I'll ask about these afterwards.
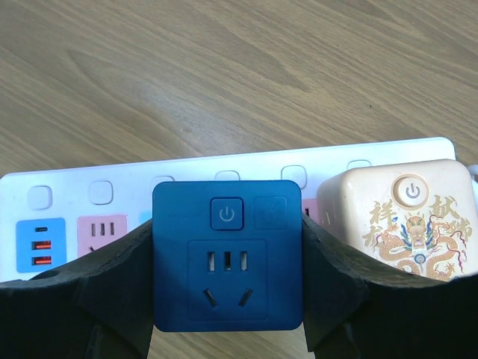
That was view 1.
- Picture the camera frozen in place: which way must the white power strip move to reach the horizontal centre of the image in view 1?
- Right
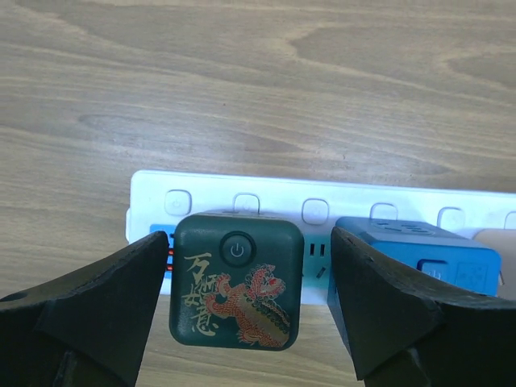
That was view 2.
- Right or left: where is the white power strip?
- Right
